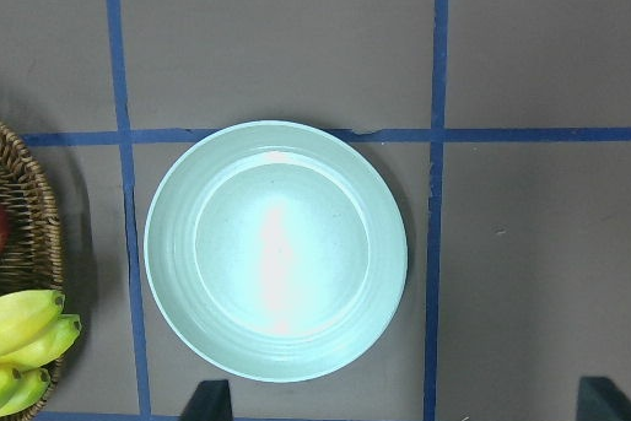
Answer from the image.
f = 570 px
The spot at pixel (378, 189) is 16 mm above the table.
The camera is 434 mm above the table.
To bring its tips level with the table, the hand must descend 285 mm.
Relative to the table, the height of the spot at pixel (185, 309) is 18 mm.
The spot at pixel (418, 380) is 0 mm above the table.
